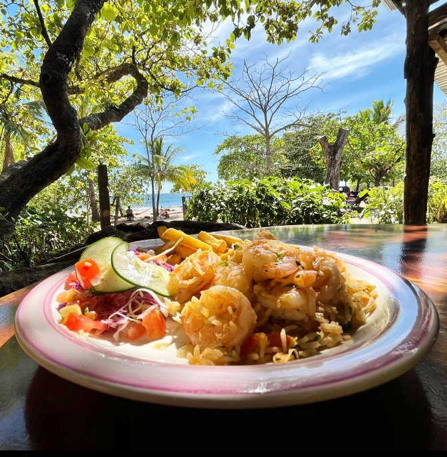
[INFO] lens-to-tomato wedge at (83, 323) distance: 0.241 metres
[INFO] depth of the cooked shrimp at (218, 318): 0.228 metres
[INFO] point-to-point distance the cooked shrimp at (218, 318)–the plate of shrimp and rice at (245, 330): 0.019 metres
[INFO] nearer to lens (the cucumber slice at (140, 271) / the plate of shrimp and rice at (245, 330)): the plate of shrimp and rice
